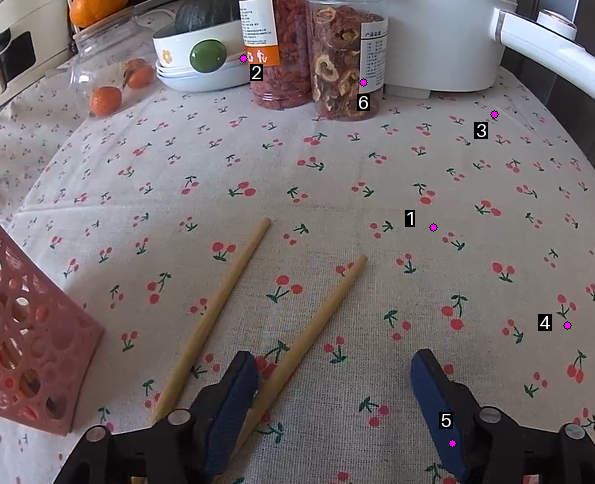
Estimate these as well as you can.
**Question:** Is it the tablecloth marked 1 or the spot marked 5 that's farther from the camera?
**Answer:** The tablecloth marked 1

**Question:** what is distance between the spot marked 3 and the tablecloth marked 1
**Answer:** 178 mm

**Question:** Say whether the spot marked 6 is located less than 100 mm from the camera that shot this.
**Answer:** No

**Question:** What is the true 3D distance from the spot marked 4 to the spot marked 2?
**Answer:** 316 mm

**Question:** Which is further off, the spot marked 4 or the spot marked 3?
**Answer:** The spot marked 3

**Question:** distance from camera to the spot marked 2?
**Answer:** 245 mm

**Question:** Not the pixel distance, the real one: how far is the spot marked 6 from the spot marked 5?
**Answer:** 220 mm

